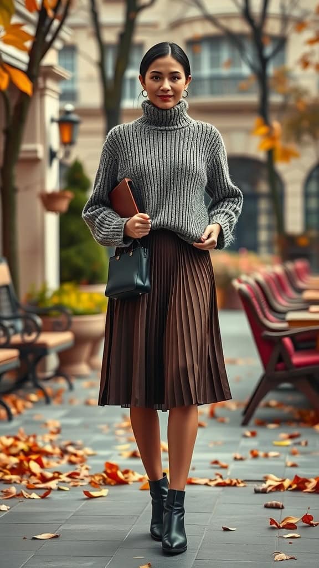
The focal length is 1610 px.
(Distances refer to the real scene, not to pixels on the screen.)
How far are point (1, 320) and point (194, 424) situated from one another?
24.9 ft

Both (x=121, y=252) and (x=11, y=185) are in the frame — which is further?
(x=11, y=185)

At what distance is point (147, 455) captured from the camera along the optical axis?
710 centimetres

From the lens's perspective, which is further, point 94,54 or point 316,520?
point 94,54

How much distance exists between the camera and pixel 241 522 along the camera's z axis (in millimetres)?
7494

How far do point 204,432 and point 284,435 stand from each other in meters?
0.87

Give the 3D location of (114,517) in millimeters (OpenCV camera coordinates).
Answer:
(-217, 1120, 7718)

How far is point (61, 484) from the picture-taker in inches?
352

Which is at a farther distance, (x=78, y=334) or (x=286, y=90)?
(x=286, y=90)

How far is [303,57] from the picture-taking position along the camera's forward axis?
872 inches

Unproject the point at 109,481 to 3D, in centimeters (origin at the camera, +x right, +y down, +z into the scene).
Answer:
(-28, 110, 896)

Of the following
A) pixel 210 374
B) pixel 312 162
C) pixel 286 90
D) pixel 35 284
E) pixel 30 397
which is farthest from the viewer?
pixel 312 162

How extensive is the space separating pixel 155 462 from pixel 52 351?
24.8ft

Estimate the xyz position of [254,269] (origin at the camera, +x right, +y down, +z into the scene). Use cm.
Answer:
(211, -31, 3567)

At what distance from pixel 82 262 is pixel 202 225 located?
41.5 ft

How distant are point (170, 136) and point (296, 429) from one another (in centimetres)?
513

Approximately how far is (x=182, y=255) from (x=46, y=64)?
1024cm

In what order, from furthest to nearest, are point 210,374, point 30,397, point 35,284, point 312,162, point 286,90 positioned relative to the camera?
point 312,162 → point 286,90 → point 35,284 → point 30,397 → point 210,374

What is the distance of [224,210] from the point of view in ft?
23.5

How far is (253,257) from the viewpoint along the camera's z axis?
3871 centimetres

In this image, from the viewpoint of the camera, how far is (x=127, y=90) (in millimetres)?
52536

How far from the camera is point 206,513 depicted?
7.78 meters

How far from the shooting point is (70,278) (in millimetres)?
19788
